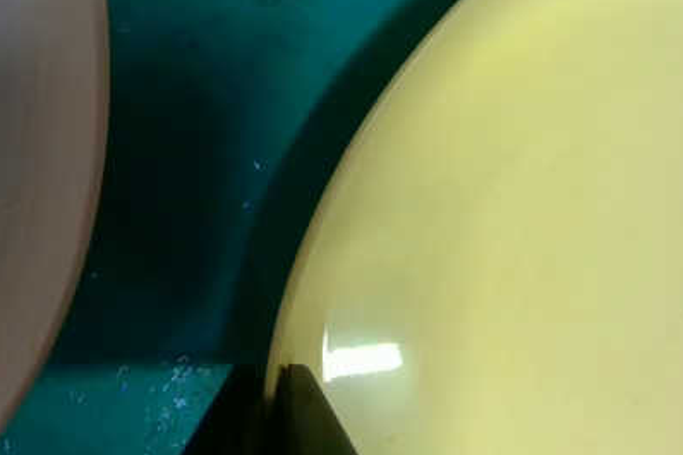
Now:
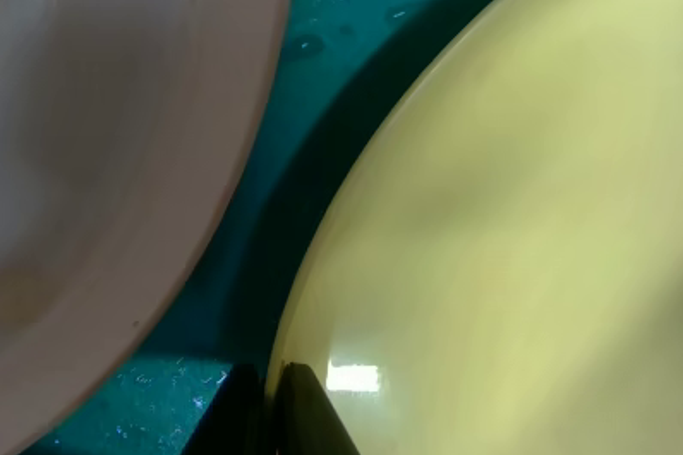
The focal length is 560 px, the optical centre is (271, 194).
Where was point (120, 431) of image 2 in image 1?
[71, 452]
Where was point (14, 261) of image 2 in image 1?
out of view
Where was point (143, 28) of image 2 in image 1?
out of view
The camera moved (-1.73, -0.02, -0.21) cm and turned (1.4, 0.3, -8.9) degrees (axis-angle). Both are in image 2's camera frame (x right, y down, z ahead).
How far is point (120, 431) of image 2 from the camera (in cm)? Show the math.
Same point in image 1: (71, 452)
Lens distortion: small
With the camera's turn undone = (71, 452) rotated by (-1.4, -0.3, 8.9) degrees = (26, 434)
Parallax in x = 26 - 120 = -94 px
Pixels from centre = 26 - 271 = -245 px
Depth = (focal length * move right - pixels from centre * move ahead) / parallax = (560 * (-1.73) - (-245) * (-0.21)) / (-94) = (-968.8 - 51.45) / (-94) = -1020.25 / (-94) = 10.9 cm
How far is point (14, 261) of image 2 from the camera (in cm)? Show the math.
Same point in image 1: out of view, so can't triangulate
Depth by eye: about 9.0 cm
